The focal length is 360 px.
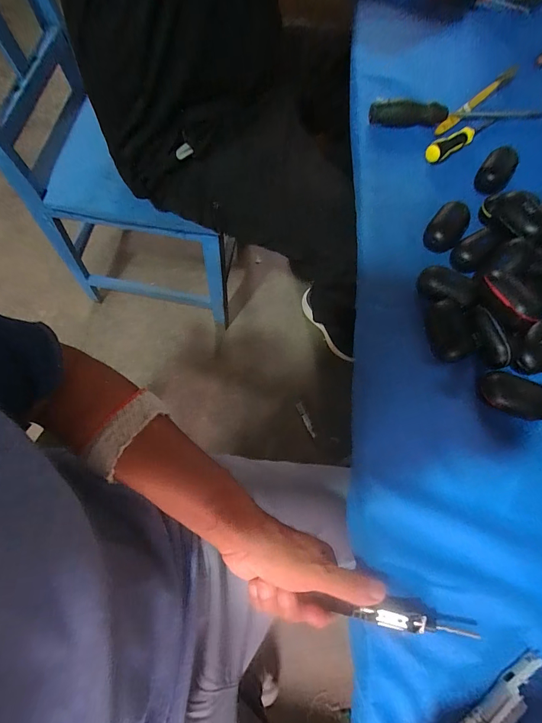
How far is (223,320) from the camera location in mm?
1051

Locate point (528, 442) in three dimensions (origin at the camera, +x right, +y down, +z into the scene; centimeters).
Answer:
(24.8, 7.8, 34.9)

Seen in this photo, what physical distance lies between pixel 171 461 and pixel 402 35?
2.620ft

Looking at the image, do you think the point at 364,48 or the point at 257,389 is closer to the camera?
the point at 364,48

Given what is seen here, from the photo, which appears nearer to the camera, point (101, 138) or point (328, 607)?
point (328, 607)

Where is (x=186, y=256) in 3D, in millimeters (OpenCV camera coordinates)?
(-272, -337, 1160)

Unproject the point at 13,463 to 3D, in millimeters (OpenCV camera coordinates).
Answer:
(-169, 67, 237)

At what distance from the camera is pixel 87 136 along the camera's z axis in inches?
25.97

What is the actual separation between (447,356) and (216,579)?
0.34m

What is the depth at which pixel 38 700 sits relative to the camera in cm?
24.4

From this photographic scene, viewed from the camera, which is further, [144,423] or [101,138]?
[101,138]

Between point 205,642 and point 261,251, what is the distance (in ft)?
3.27

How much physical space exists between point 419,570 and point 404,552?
0.02 m

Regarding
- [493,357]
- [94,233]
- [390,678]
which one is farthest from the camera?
[94,233]

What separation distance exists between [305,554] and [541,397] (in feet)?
0.85

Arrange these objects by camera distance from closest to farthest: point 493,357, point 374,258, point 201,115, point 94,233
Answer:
point 493,357
point 374,258
point 201,115
point 94,233

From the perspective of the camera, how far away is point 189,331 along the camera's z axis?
1106mm

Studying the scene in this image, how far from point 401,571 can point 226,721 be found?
232mm

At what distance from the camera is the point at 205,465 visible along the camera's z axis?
31.8cm

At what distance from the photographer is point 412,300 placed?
40.4 centimetres

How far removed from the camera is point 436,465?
1.134 feet

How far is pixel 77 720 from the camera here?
0.834ft

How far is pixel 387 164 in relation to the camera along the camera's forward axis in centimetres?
48.1
